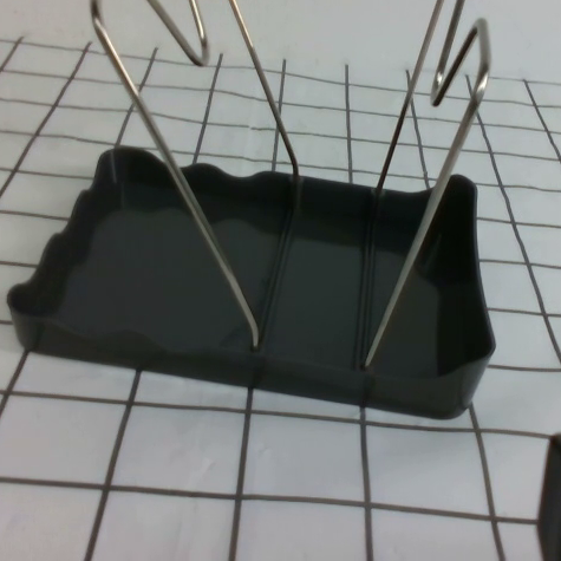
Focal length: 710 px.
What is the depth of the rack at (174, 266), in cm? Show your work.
True size ≈ 22.4 cm
Edges: (76, 205), (475, 205)
Size in the image = 475 − 76 = 399 px
Distance = focal length × true size ÷ size in the image = 710 × 22.4 ÷ 399 = 39.9 cm
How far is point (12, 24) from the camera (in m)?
0.542
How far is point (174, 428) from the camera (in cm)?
29.8
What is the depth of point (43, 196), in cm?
40.4
